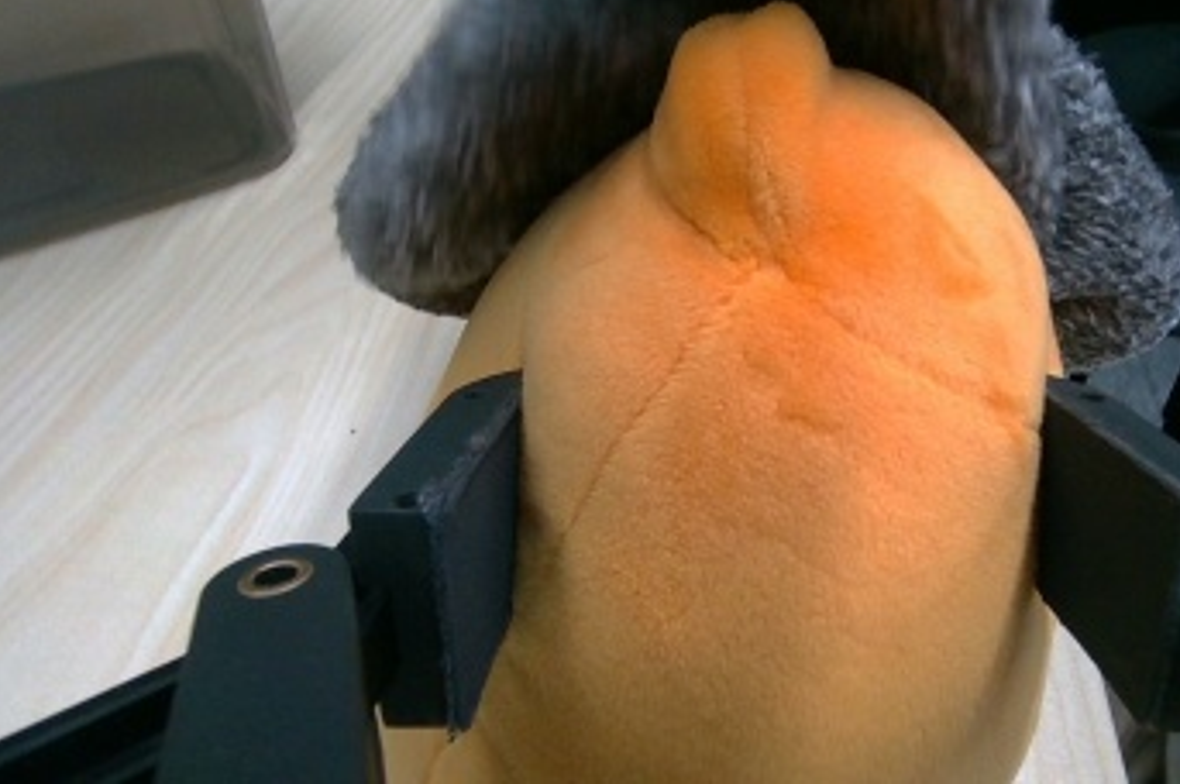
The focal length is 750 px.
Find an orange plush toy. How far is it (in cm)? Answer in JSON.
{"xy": [762, 311], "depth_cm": 7.7}
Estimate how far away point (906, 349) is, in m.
0.078
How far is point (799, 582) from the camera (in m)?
0.073
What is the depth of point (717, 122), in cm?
7.5
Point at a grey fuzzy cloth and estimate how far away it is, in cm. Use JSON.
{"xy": [534, 80], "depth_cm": 9.7}
